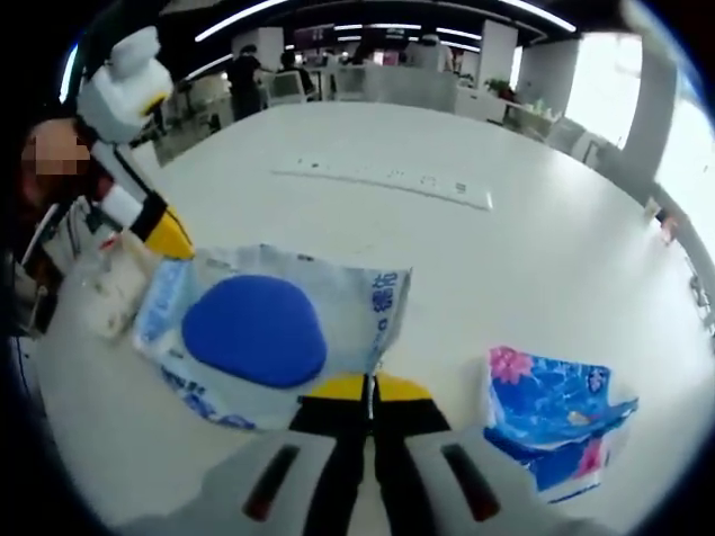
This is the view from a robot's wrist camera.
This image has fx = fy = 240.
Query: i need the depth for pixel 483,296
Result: It's roughly 16.4 cm from the lens.
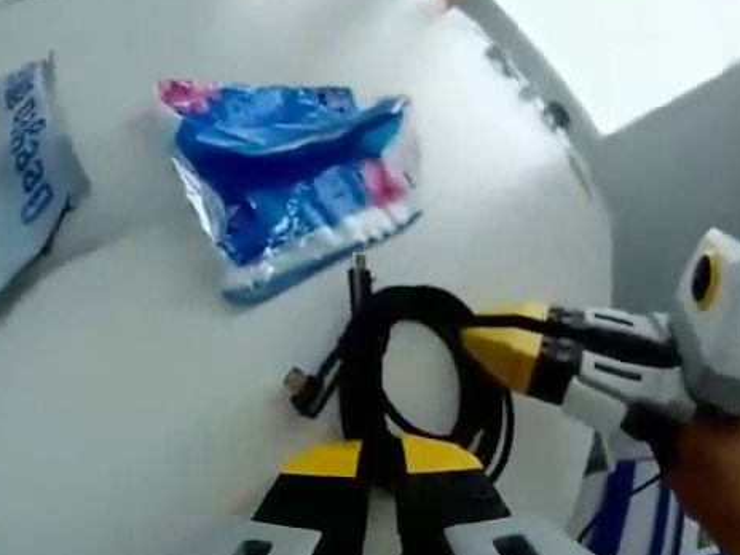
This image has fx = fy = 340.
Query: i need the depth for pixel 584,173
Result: It's roughly 107.4 cm from the lens.
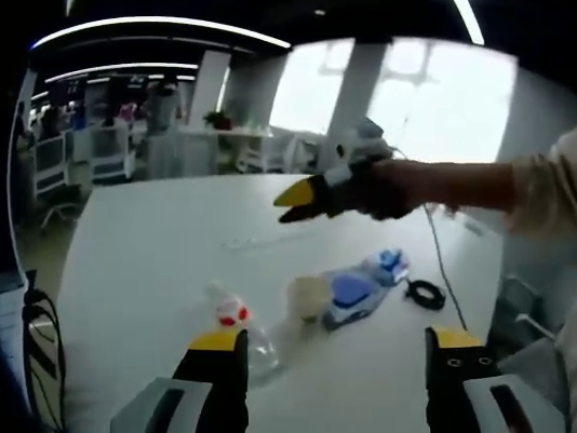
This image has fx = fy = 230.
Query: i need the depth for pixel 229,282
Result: It's roughly 43.9 cm from the lens.
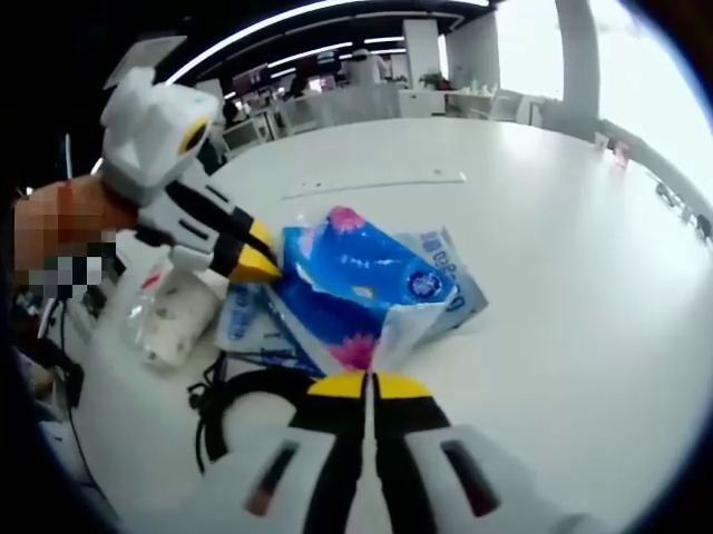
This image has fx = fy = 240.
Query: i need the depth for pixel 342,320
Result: It's roughly 15.3 cm from the lens.
